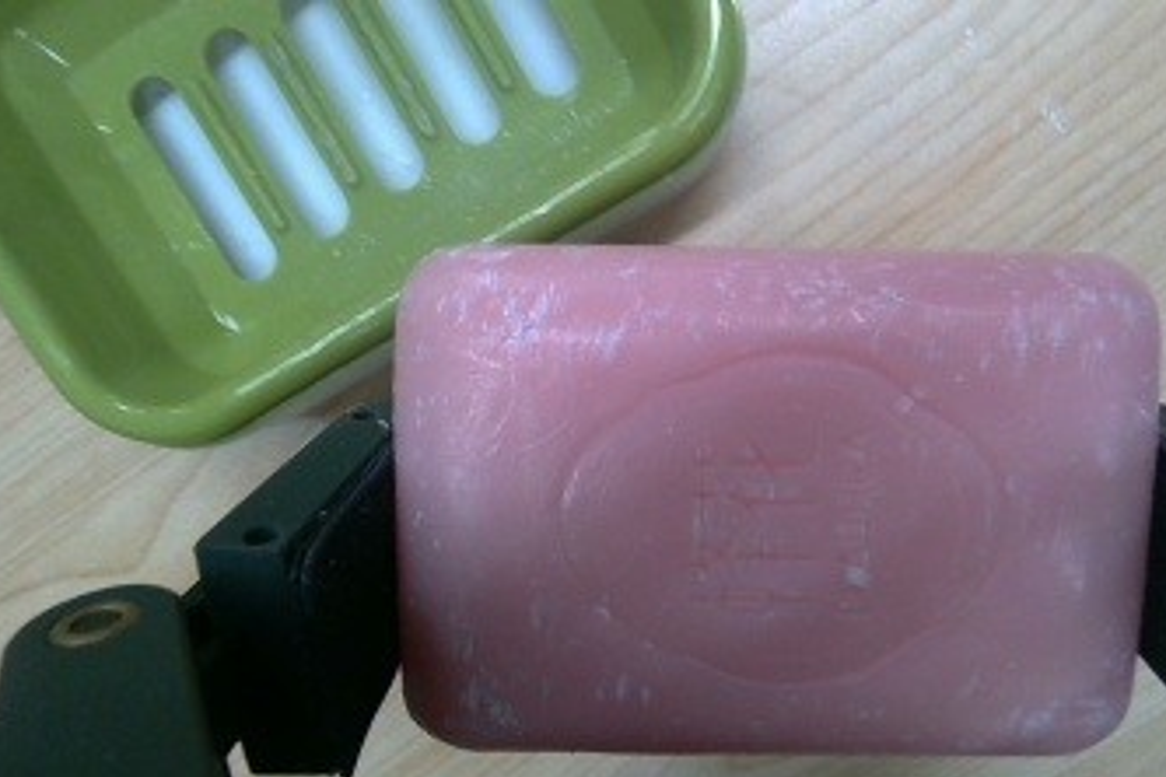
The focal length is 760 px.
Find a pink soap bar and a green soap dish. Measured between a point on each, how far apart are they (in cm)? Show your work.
Pink soap bar: at (775, 467), depth ≈ 7.0 cm
Green soap dish: at (215, 159), depth ≈ 14.4 cm
Difference in the image plane ≈ 11.1 cm
Depth difference = 14.4 - 7.0 = 7.4 cm
Total distance = sqrt(difference in the image plane^2 + depth difference^2) = sqrt(11.1^2 + 7.4^2) = 13.3 cm
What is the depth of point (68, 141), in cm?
13.8
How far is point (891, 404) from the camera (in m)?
0.069
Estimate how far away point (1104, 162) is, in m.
0.154
